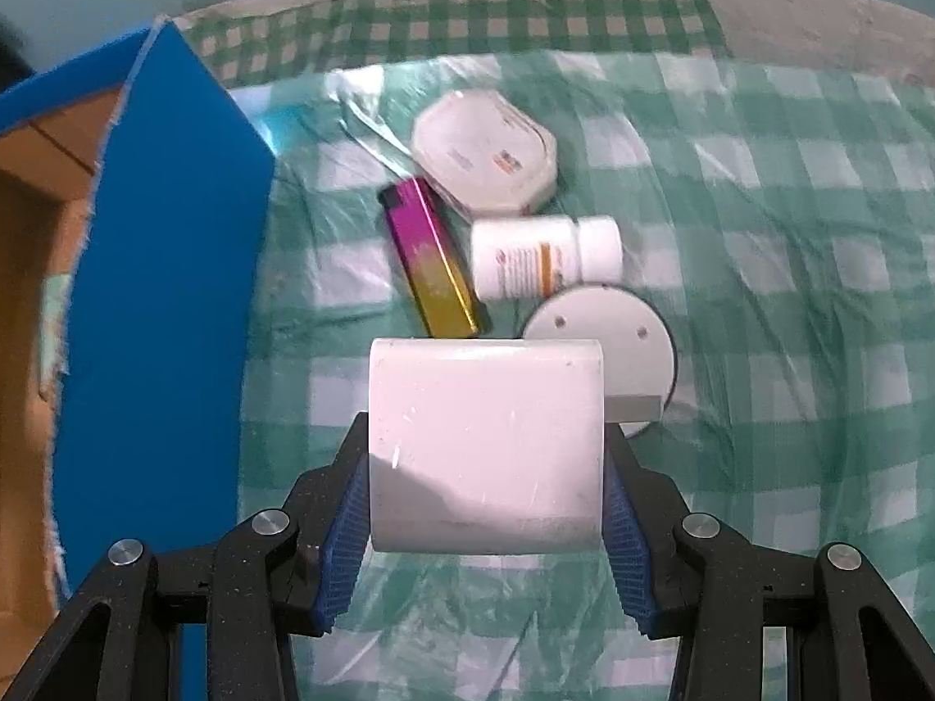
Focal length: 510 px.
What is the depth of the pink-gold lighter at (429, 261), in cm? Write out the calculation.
Real size ~ 2.5 cm
Endpoints: (404, 271), (459, 251)
Size in the image = sqrt((459 - 404)**2 + (271 - 251)**2) = 59 px
Distance from the camera = focal length * real size / size in the image = 510 * 2.5 / 59 = 21.6 cm
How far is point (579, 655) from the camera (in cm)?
16.9
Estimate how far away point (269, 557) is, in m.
0.07
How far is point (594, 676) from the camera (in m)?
0.17
